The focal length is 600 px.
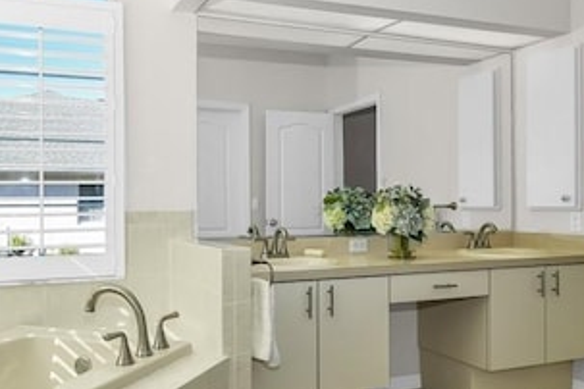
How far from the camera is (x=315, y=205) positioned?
3.29m

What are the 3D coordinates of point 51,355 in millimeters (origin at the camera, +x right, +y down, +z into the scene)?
(-974, 650, 2309)

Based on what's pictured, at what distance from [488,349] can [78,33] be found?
100 inches

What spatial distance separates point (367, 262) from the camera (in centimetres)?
297

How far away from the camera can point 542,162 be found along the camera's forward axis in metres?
3.69

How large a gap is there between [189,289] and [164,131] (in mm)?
795

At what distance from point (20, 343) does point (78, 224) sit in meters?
0.60

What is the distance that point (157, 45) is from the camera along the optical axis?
9.45 feet

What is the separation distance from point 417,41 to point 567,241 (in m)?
1.41

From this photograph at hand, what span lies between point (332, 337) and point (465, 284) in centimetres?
80

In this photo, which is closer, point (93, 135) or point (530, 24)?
point (93, 135)

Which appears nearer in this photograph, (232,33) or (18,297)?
(18,297)

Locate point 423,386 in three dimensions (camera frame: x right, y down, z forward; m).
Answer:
(0.77, 1.15, 3.63)

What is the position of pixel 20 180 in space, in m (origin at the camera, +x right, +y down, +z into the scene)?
(-1.21, -0.06, 2.56)

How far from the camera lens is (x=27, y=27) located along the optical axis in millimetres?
2603

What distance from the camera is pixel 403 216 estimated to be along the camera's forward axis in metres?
3.18

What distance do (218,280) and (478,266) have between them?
59.2 inches

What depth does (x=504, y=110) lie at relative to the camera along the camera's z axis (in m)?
3.90

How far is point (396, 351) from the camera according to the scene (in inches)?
142

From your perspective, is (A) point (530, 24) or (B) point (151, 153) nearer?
(B) point (151, 153)

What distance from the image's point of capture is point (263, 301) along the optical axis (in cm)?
241
